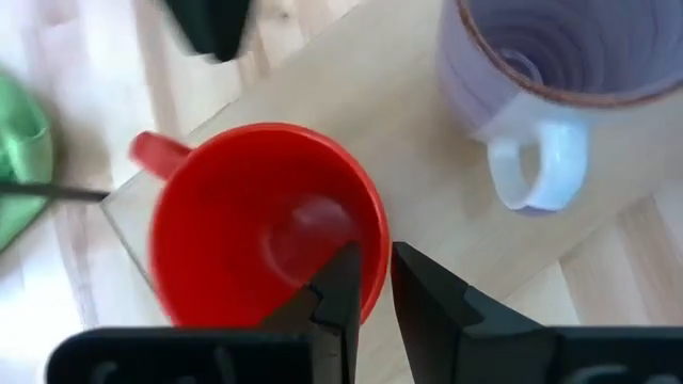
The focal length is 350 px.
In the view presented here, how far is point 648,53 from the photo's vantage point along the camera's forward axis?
0.13 m

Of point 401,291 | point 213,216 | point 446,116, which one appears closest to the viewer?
point 401,291

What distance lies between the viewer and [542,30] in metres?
0.18

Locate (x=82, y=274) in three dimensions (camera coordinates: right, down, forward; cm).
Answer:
(-20.7, 6.3, 27.0)

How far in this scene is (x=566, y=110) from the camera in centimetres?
10.9

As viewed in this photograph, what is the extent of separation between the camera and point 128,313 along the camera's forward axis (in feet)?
0.86

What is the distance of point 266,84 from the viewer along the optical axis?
0.22 meters

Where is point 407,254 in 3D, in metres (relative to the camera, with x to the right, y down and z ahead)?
(0.017, 0.016, 0.093)

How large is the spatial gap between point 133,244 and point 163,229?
0.12m

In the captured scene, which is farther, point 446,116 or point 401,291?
point 446,116

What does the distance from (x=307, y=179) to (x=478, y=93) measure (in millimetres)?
83

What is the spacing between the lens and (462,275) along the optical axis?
20.0 cm

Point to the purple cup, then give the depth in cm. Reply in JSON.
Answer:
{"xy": [534, 64], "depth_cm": 19.7}

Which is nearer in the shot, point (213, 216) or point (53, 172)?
point (213, 216)

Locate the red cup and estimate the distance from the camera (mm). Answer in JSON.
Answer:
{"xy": [245, 230], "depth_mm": 168}

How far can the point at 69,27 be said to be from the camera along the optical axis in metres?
0.29

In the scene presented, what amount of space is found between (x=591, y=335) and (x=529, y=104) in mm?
97

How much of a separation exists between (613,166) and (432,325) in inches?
7.64

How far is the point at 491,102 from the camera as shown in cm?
12.6
